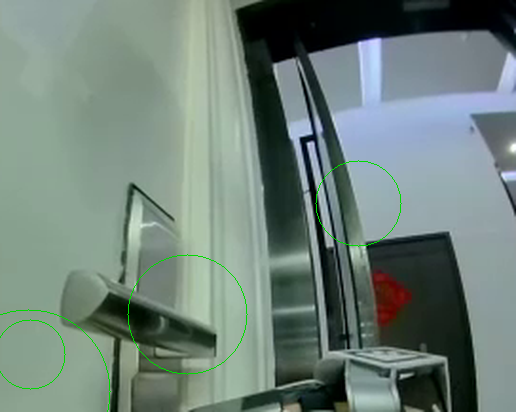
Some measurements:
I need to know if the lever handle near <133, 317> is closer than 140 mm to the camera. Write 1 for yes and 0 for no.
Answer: 1
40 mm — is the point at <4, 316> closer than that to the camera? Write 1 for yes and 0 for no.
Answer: 0
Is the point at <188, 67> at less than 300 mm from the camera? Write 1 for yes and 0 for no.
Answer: 0
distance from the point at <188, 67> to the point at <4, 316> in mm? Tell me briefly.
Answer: roughly 454 mm
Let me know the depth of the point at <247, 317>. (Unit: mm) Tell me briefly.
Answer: 309 mm.
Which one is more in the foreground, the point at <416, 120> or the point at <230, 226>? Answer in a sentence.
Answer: The point at <230, 226> is nearer.
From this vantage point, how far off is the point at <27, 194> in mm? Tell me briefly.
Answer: About 132 mm from the camera.
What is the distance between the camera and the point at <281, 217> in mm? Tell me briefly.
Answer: Roughly 779 mm from the viewpoint.
